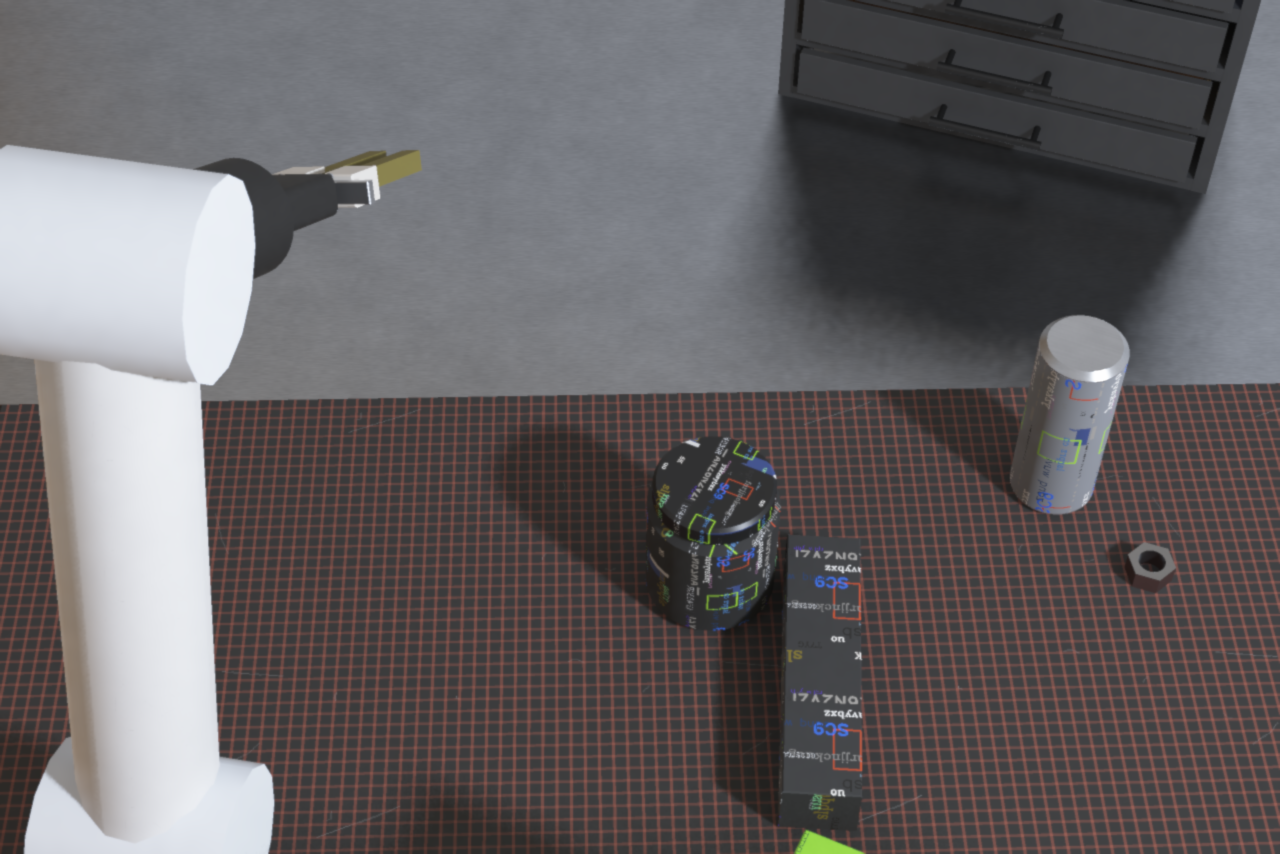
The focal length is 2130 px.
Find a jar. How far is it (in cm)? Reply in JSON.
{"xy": [712, 533], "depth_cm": 121.0}
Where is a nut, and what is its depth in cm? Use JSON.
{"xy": [1153, 558], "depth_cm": 131.4}
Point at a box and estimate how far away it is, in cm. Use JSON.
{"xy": [821, 685], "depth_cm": 121.4}
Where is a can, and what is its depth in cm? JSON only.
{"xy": [1068, 413], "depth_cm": 126.6}
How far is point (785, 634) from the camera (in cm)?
123.7
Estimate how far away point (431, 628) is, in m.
1.28
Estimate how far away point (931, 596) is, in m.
1.30
